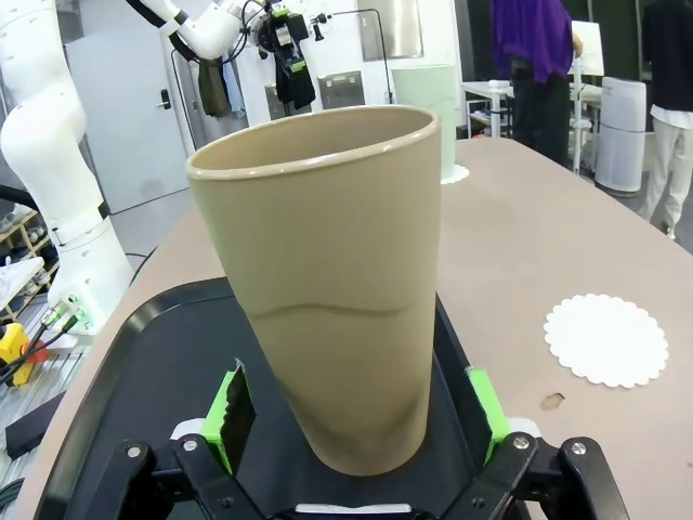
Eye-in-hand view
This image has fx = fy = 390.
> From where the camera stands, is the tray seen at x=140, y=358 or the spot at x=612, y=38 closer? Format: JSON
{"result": "tray seen at x=140, y=358"}
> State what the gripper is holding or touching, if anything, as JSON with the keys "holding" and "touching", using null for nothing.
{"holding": null, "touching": null}
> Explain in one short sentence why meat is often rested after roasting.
Resting lets the juices settle so that less is lost when the meat is cut.
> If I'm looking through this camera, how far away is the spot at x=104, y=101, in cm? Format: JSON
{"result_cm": 308.1}
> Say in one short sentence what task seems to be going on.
A robot seems to be moving cups between a tray and coasters on a table.
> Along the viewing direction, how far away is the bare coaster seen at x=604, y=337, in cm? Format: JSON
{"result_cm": 23.0}
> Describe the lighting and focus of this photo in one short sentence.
The scene is brightly and evenly lit, with the foreground in reasonably clear focus.
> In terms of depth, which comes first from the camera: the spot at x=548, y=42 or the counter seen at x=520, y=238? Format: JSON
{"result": "counter seen at x=520, y=238"}
